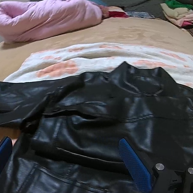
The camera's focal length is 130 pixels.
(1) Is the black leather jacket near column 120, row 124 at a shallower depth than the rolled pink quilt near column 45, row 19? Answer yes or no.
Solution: Yes.
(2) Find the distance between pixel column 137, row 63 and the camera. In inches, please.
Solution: Around 17.1 inches.
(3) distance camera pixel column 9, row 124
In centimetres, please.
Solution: About 22.0 centimetres from the camera.
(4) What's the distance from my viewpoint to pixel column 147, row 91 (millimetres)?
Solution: Somewhere near 312 millimetres.
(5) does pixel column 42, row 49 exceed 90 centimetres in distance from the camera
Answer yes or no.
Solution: No.
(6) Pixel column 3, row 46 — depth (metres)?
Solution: Estimated at 0.908 metres.
